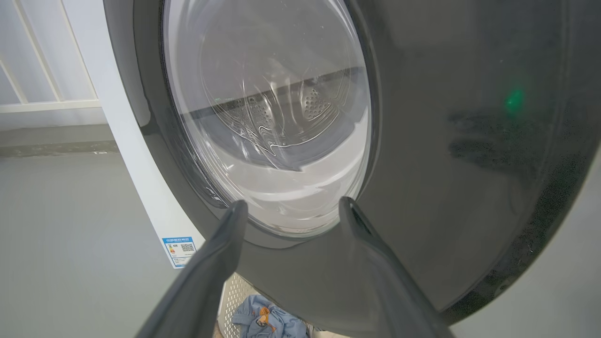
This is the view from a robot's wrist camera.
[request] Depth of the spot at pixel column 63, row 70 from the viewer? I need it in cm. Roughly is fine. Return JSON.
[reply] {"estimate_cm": 102}
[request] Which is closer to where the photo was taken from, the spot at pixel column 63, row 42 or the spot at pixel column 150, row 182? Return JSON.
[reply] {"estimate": "spot at pixel column 150, row 182"}
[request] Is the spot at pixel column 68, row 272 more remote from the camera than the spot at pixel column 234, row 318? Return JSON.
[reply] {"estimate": true}
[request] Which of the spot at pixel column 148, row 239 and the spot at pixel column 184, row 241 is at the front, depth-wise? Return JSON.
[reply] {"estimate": "spot at pixel column 184, row 241"}
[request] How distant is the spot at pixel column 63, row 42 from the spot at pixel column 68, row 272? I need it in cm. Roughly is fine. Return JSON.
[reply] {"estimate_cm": 102}
